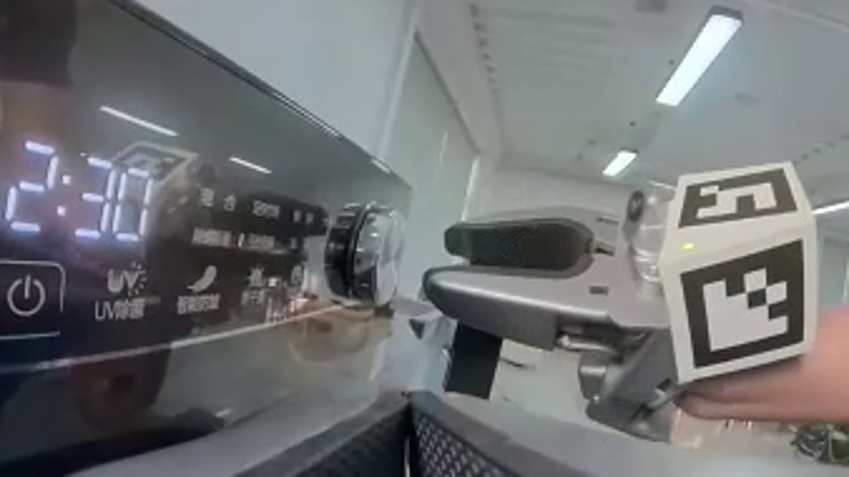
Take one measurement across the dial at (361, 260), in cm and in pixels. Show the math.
True size ≈ 5.5 cm
Edges: (356, 299), (370, 207)
Size in the image = √((370 - 356)² + (299 - 207)²) = 93 px
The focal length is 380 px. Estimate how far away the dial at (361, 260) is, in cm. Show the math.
Depth = focal length × true size / size in the image = 380 × 5.5 / 93 = 22.5 cm
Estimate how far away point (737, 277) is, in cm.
11.9
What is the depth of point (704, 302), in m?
0.126
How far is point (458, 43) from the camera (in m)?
3.008
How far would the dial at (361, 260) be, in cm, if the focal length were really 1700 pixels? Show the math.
Depth = focal length × true size / size in the image = 1700 × 5.5 / 93 = 100.5 cm
